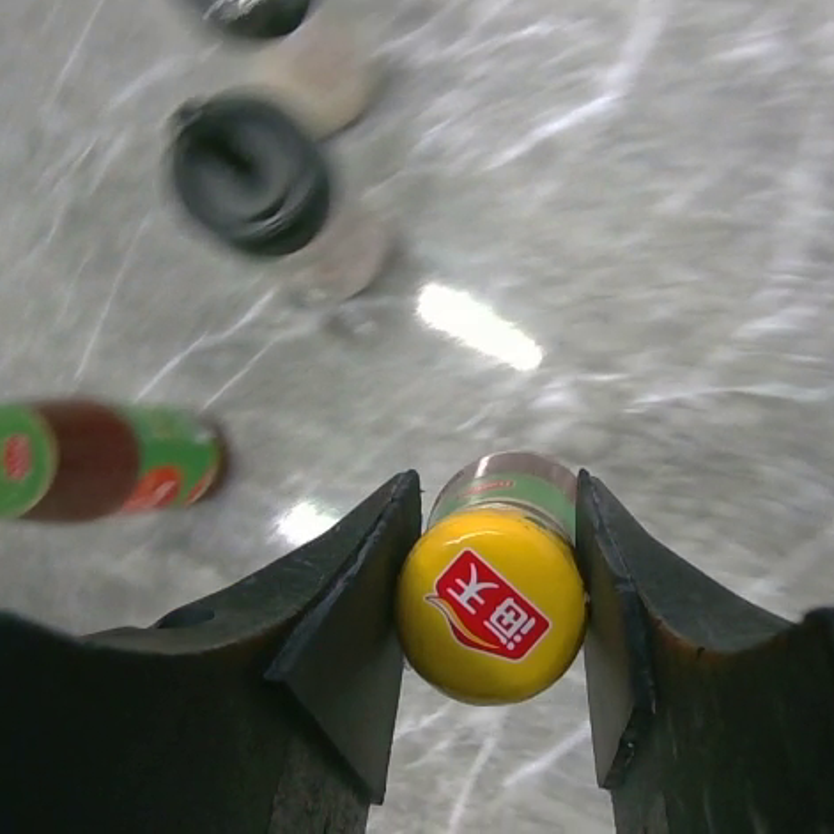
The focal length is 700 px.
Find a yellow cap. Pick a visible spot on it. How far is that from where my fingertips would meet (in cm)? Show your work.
Where the fingertips would meet: pixel (494, 492), depth ≈ 14.9 cm
Yellow cap: pixel (489, 594), depth ≈ 11.6 cm
Ahead = object depth - fingertip depth = 11.6 - 14.9 = -3.3 cm
Right of the fingertips ≈ 0.0 cm
Down from the fingertips ≈ 1.3 cm
Straight-line distance = √(ahead² + right² + down²) = √((-3.3)² + 0.0² + 1.3²) = 3.5 cm
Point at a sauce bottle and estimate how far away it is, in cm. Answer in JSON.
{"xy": [48, 461], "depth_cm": 24.2}
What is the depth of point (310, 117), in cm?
35.7
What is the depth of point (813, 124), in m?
0.367
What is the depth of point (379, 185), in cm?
37.6
